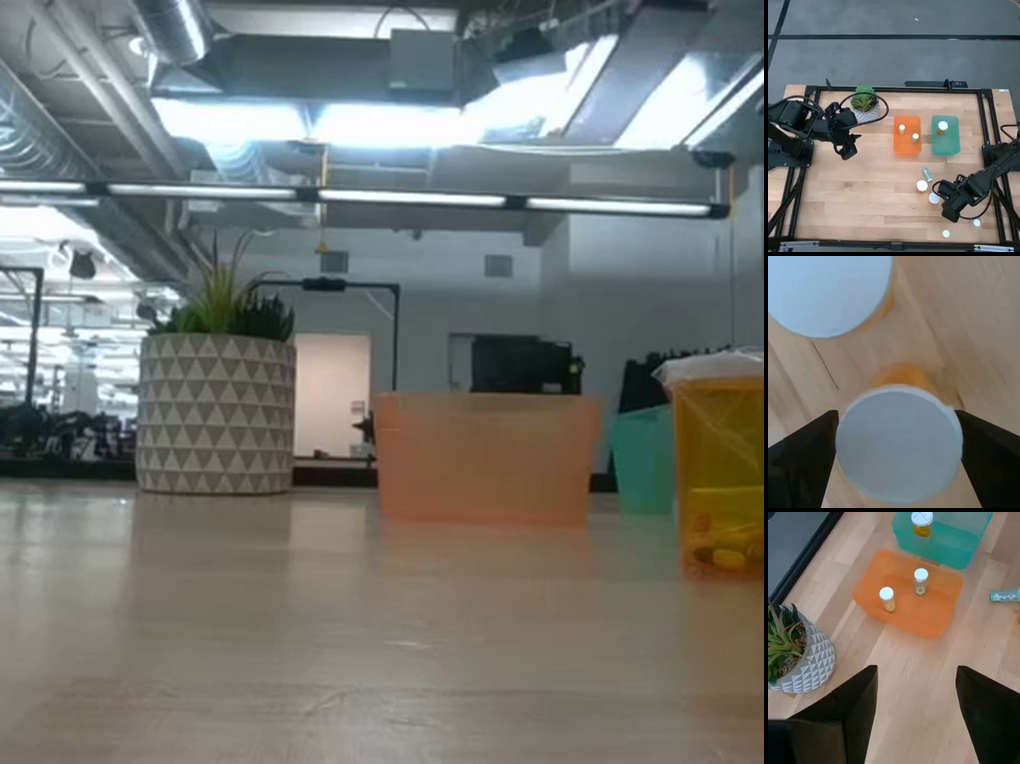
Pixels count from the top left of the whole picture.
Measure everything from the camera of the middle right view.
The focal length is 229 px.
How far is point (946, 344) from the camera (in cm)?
13.3
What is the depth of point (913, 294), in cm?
12.9
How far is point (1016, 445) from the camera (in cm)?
7.1
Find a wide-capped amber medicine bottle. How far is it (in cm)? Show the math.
Location: (899, 445)
Endpoints: (858, 398), (947, 483)
Span in pixels = sqrt((947 - 858)**2 + (483 - 398)**2) = 123 px
Real span ~ 4.3 cm
Distance from the camera = focal length * real span / span in pixels = 229 * 4.3 / 123 = 8.0 cm
